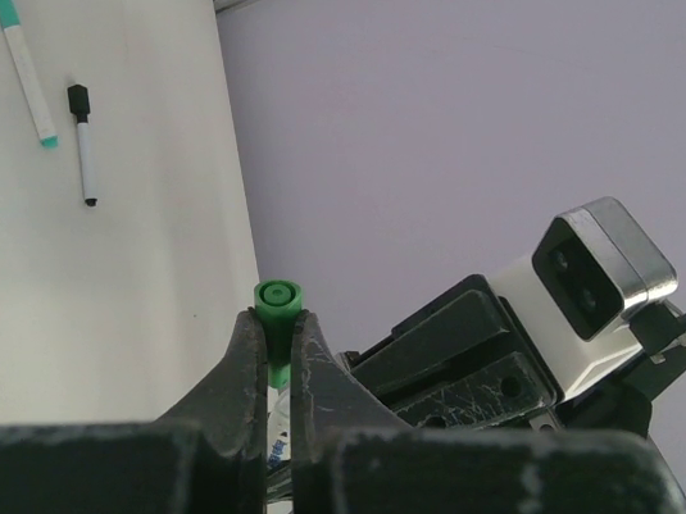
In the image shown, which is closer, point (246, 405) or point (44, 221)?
point (246, 405)

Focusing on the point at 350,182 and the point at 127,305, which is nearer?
the point at 127,305

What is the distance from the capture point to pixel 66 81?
1.453 ft

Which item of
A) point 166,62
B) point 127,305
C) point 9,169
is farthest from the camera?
point 166,62

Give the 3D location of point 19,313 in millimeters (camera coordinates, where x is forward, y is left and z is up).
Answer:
(352, 219, -38)

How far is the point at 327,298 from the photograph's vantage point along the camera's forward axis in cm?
75.1

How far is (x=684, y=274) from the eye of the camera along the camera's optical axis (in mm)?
642

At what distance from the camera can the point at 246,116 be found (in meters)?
0.80

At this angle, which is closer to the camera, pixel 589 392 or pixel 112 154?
pixel 589 392

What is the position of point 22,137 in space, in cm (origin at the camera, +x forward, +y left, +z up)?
(38.5, 23.8, 8.9)

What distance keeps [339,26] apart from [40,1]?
42.7cm

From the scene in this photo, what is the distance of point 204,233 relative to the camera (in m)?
0.61

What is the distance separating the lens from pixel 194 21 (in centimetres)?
69.9

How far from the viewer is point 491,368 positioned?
21.9 cm

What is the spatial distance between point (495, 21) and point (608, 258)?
59.4 centimetres

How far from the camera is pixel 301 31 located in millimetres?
782

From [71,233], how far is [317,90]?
0.45 metres

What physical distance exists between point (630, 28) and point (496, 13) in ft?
0.49

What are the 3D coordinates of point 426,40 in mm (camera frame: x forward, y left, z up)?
(733, -107, 283)

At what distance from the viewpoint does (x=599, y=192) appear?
670 millimetres

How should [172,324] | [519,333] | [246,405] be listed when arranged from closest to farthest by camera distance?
[246,405], [519,333], [172,324]

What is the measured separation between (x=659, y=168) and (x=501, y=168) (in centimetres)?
16.7

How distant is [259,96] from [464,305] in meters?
0.64
